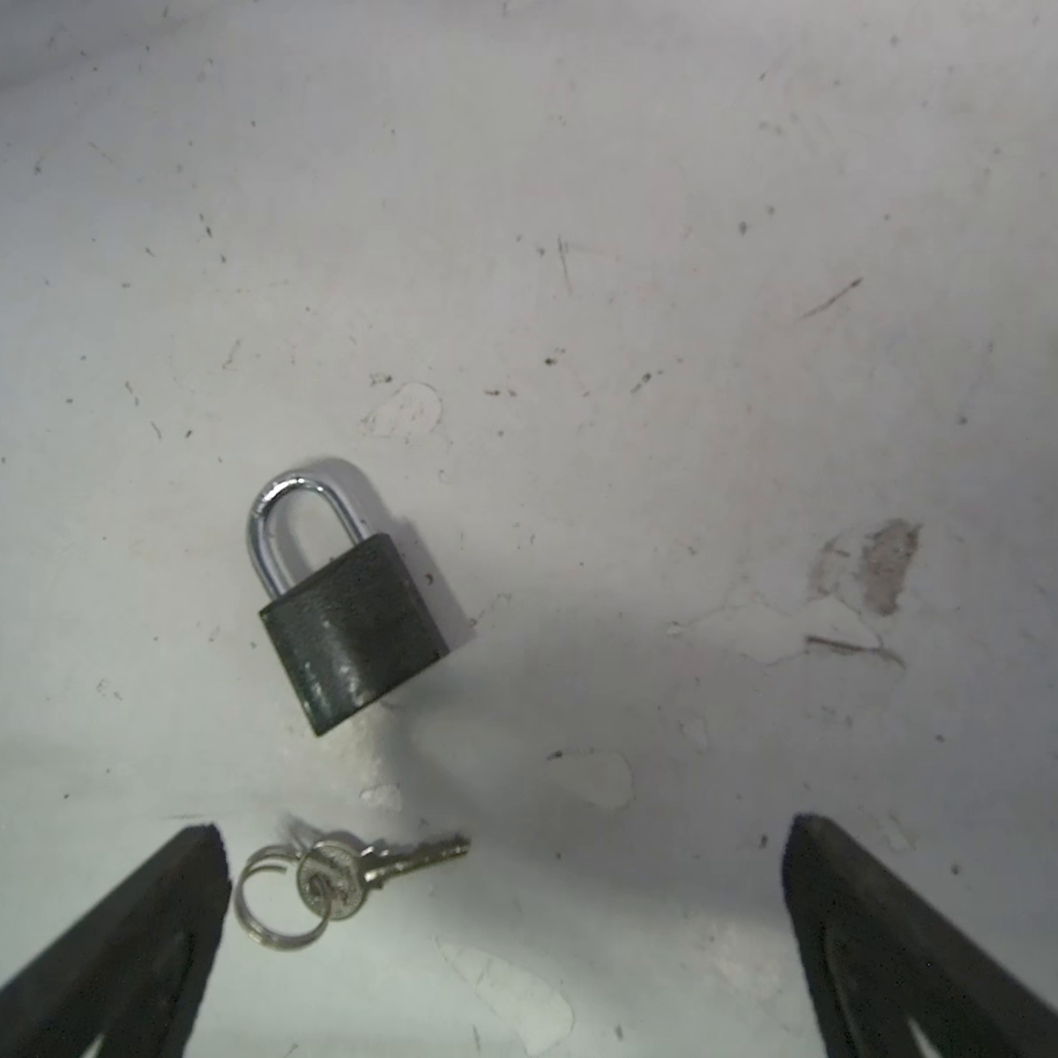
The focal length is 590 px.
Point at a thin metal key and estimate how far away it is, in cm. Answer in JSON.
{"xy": [342, 872], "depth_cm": 13.2}
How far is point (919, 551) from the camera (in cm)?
11.6
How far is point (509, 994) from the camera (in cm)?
12.5
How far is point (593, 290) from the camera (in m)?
0.129
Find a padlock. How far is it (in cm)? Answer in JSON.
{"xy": [353, 633], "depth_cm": 12.1}
